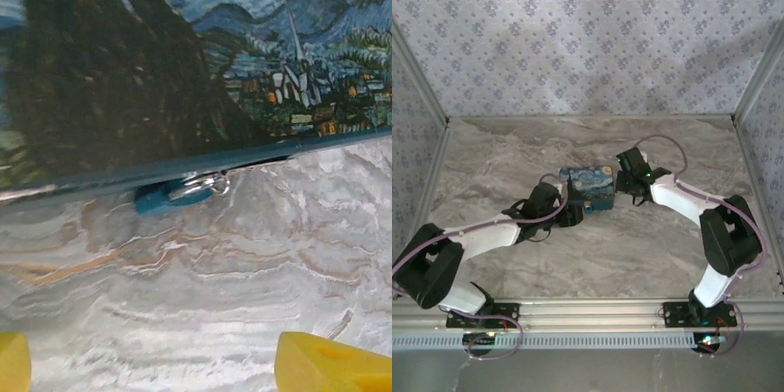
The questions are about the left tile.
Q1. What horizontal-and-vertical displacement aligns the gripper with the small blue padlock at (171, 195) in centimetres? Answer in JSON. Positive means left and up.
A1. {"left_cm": -0.7, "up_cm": 1.0}

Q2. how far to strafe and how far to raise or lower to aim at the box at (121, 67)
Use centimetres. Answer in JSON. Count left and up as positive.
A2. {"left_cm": 0.7, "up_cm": 6.1}

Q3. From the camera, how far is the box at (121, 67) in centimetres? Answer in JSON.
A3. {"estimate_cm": 8.3}

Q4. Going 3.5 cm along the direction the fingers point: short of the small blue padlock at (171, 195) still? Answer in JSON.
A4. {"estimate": true}

